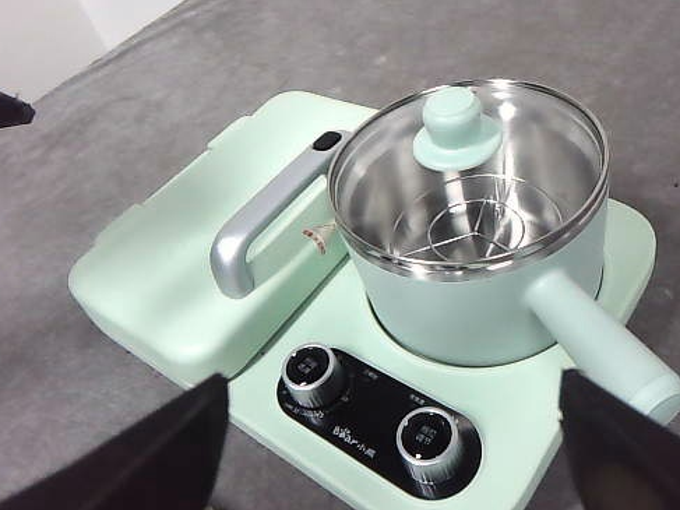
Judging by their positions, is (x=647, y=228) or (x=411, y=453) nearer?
(x=411, y=453)

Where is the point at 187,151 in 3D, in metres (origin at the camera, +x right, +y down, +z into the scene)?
(-0.164, -0.113, 0.698)

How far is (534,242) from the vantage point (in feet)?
0.97

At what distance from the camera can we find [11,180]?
2.469 feet

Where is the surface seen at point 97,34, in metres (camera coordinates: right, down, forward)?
(-0.554, -0.507, 1.491)

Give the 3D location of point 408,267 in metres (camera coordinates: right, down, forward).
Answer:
(0.034, 0.006, 0.311)

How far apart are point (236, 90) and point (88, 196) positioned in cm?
20.8

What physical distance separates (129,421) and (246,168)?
0.20 m

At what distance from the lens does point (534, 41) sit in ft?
2.18

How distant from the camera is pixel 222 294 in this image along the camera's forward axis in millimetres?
409

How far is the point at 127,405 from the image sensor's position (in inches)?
19.13

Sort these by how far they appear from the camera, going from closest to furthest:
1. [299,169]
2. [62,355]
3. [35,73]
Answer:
[299,169], [62,355], [35,73]

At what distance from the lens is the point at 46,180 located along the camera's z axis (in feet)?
2.40

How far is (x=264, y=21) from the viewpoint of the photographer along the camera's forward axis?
34.29 inches

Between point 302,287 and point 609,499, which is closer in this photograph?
point 609,499

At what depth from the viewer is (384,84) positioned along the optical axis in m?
0.69

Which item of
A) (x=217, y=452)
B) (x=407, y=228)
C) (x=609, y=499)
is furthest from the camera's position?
(x=407, y=228)

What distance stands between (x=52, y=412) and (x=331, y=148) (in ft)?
0.97

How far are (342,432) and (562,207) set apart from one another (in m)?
0.18

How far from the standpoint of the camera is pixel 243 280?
1.302 ft

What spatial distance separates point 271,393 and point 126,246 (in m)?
0.17

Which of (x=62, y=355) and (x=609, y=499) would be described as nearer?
(x=609, y=499)

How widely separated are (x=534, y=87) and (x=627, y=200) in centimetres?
17.5
